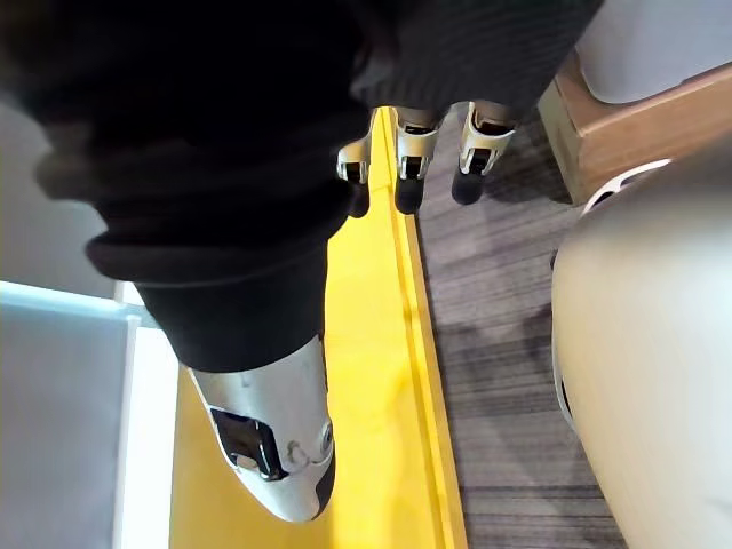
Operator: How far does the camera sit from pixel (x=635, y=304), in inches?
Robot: 4.3
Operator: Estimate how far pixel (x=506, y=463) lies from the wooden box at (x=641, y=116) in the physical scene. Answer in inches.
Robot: 18.8
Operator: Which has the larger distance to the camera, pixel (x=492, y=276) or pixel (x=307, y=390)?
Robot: pixel (x=492, y=276)
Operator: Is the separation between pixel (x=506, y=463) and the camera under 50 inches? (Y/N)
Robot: Y
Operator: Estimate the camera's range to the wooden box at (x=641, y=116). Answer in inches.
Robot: 15.1
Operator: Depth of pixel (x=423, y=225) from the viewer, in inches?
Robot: 26.7
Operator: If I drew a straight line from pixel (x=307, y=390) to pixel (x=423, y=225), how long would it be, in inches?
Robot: 25.4
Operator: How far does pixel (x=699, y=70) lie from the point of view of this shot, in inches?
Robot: 13.2
